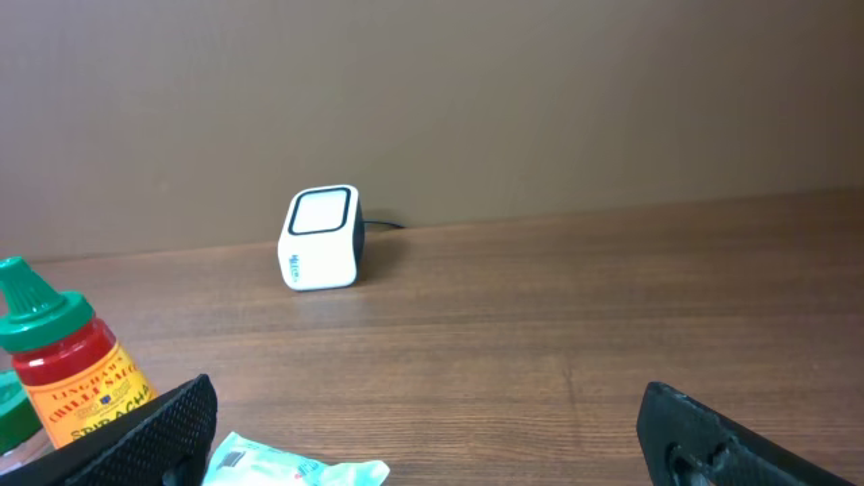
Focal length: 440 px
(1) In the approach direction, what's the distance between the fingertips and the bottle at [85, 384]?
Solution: 10.7 centimetres
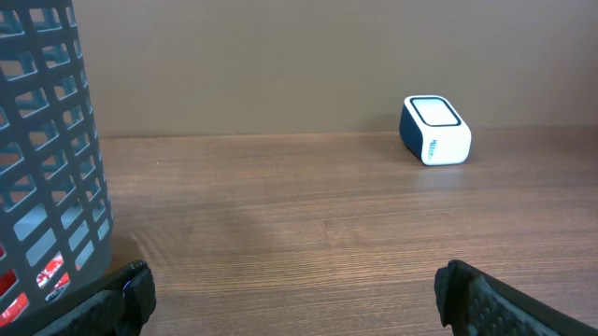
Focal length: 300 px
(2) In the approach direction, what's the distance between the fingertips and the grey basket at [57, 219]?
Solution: 11.1 centimetres
